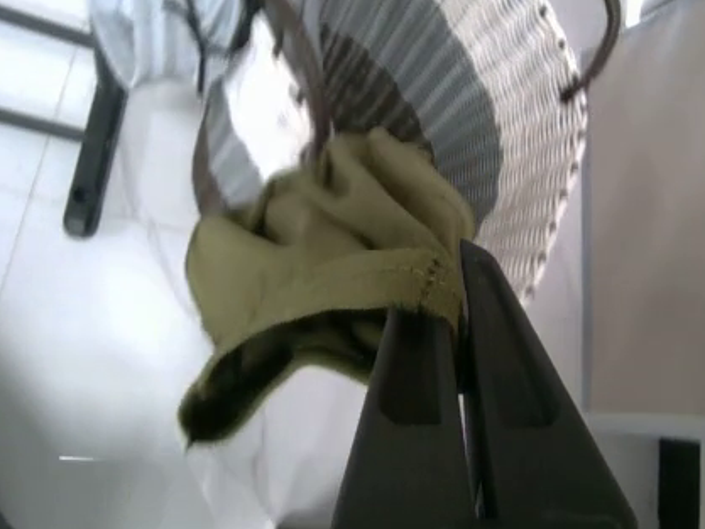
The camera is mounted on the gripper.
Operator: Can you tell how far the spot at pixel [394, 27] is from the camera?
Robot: 73.5 cm.
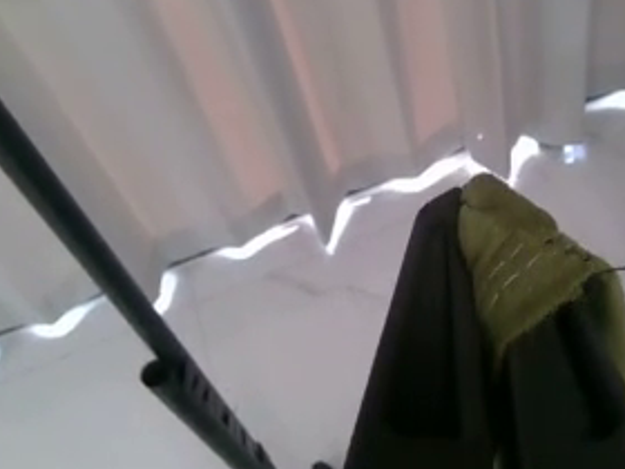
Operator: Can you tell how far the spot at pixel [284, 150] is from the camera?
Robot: 136.5 cm.
